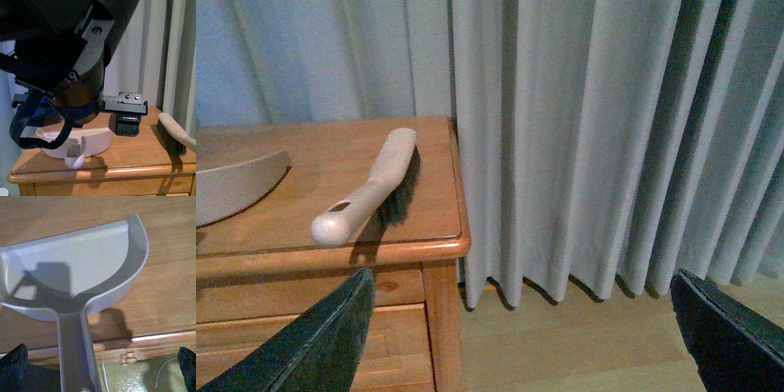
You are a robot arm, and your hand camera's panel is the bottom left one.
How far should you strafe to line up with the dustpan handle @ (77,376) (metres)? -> Left 0.016 metres.
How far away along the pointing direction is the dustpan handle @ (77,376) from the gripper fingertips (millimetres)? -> Roughly 34 millimetres.
